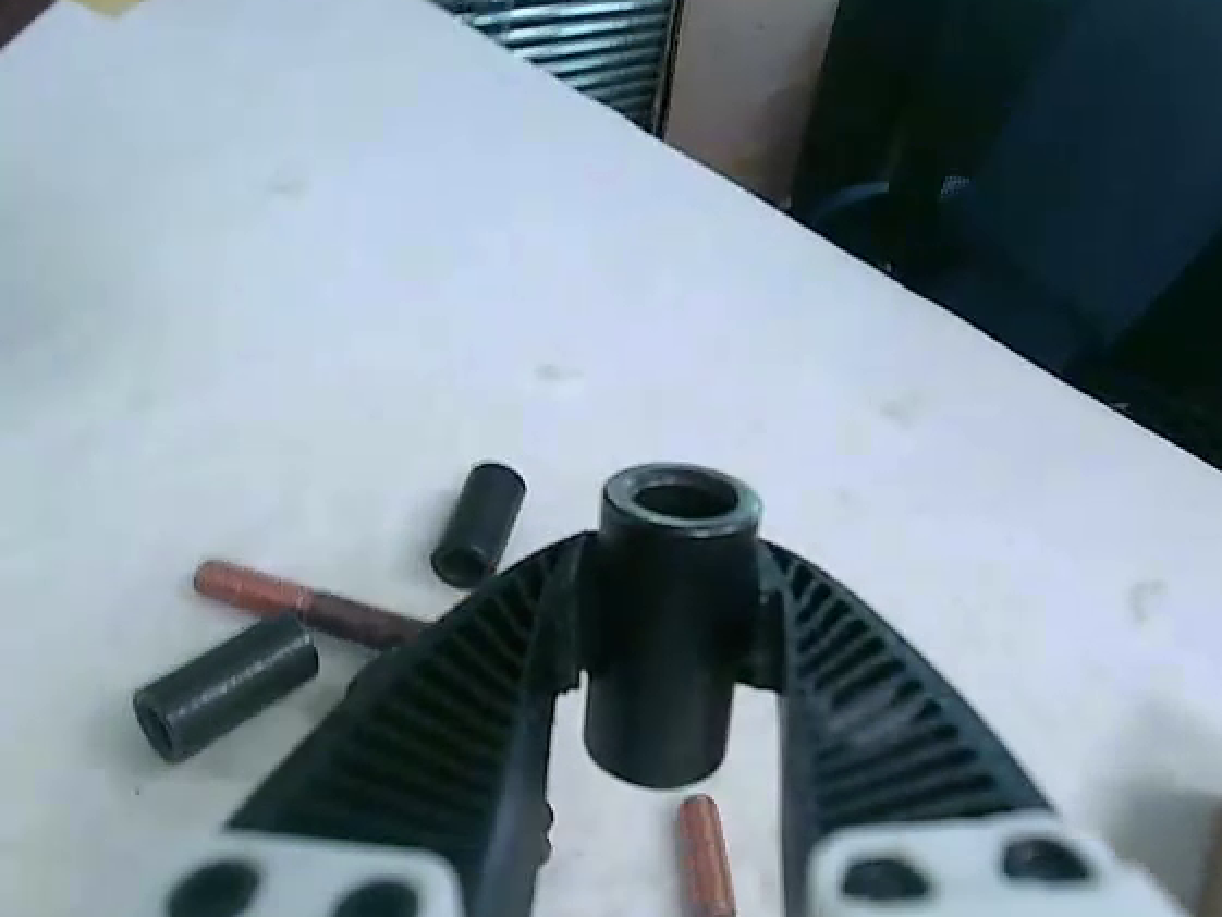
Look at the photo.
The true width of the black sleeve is 2cm.
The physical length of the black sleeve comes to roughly 4cm.
